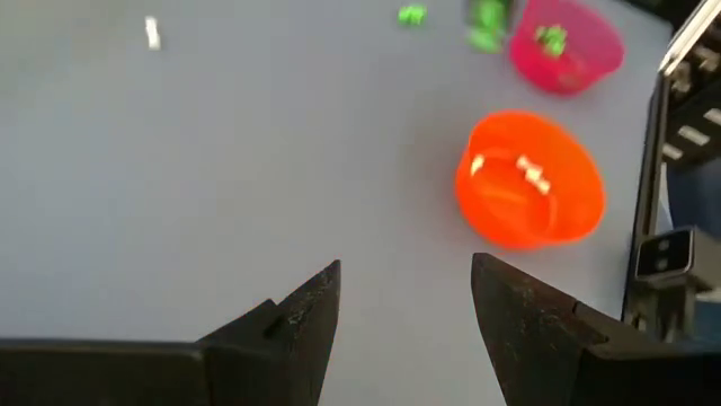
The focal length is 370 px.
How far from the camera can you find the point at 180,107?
29.1 centimetres

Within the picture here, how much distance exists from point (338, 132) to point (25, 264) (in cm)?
23.0

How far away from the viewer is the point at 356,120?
32.3 cm

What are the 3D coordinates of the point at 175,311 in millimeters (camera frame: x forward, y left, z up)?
(228, 119, -66)

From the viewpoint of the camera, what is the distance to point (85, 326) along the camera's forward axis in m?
0.214

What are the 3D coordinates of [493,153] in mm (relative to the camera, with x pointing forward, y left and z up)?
(334, -120, 48)

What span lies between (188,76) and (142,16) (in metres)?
0.080

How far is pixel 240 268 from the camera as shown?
0.811 feet

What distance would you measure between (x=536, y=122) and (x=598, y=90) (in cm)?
17.6

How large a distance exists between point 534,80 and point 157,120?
0.371 meters

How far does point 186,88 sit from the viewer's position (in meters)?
0.299

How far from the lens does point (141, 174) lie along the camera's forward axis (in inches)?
10.25

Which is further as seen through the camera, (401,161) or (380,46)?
(380,46)

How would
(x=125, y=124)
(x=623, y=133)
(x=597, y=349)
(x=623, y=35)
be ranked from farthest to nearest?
(x=623, y=35) → (x=623, y=133) → (x=125, y=124) → (x=597, y=349)

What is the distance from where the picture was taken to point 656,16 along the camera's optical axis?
51.9 centimetres

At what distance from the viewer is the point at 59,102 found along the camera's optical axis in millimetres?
270

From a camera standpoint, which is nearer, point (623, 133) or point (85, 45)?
point (85, 45)

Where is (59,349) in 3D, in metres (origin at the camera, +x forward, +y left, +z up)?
(0.035, 0.030, -0.014)

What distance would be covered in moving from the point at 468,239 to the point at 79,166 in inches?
11.53

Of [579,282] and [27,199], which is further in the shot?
[579,282]

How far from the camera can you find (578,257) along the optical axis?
0.312 m

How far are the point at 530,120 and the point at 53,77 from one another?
1.261 feet

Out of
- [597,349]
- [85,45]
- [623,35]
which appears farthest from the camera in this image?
[623,35]
